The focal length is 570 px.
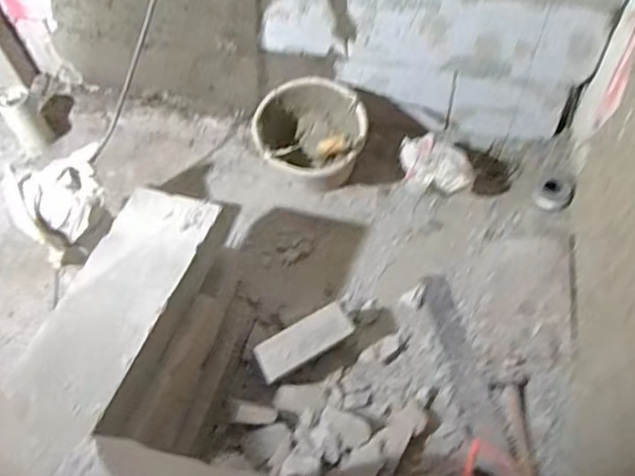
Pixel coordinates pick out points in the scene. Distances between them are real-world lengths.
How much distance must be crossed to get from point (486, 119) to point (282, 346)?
0.83 m

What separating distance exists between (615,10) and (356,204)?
2.379 feet

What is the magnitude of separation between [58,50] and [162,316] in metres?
1.04

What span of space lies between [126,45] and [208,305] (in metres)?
0.86

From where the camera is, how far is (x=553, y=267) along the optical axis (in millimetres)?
1299

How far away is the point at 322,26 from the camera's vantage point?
1399 mm

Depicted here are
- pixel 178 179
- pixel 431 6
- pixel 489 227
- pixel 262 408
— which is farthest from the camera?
pixel 178 179

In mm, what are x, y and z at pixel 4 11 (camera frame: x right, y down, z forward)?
(-841, -609, 1562)

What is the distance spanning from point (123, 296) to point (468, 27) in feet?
3.11

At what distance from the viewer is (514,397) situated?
118.1cm

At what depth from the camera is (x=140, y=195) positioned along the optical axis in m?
1.18

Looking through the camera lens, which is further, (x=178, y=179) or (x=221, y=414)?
(x=178, y=179)

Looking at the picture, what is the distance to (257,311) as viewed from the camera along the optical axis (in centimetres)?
130.4

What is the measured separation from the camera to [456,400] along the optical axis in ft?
3.94

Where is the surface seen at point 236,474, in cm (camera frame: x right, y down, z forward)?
(-13.5, 39.3, 95.5)

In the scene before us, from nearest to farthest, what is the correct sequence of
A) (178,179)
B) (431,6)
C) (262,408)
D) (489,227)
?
1. (262,408)
2. (431,6)
3. (489,227)
4. (178,179)

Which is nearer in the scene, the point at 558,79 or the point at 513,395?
the point at 513,395

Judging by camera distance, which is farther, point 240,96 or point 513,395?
point 240,96

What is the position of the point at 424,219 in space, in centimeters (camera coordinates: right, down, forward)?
(27.7, -4.9, 148.1)

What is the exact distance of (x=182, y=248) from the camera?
1074 millimetres

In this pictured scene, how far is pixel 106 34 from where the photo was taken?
156.0 cm

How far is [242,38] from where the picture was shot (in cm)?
148.3

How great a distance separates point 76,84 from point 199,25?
19.78 inches
